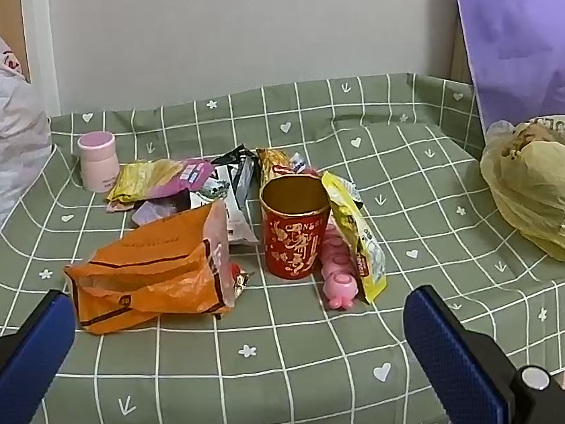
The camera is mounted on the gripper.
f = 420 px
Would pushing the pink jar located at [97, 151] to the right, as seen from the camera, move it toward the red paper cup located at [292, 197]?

Yes.

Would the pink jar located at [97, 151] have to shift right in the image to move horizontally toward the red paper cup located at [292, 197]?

Yes.

